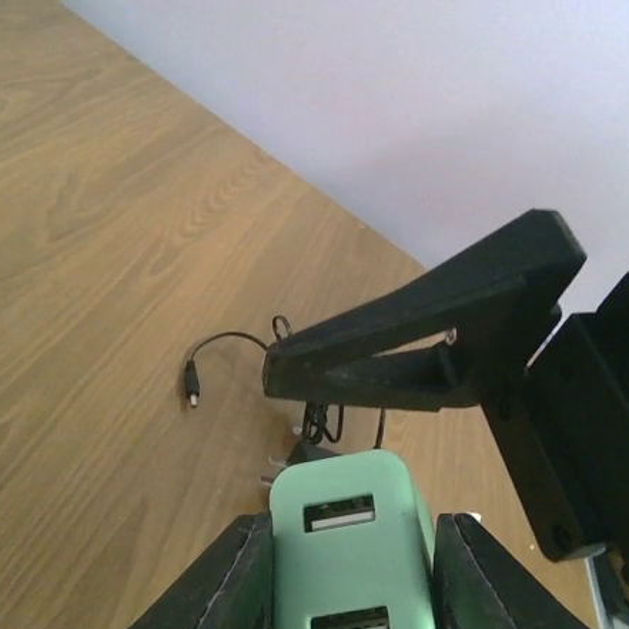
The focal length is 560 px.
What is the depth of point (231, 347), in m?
0.375
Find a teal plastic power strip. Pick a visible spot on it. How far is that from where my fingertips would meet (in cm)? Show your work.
Where the fingertips would meet: pixel (354, 548), depth: about 9.5 cm
Teal plastic power strip: pixel (354, 531), depth: about 9.1 cm
Ahead = object depth - fingertip depth = 9.1 - 9.5 = -0.4 cm
Right of the fingertips: about 0.0 cm
Down from the fingertips: about -0.4 cm
Distance = sqrt(ahead^2 + right^2 + down^2) = sqrt((-0.4)^2 + 0.0^2 + (-0.4)^2) = 0.6 cm
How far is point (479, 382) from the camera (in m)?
0.164
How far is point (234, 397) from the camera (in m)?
0.347
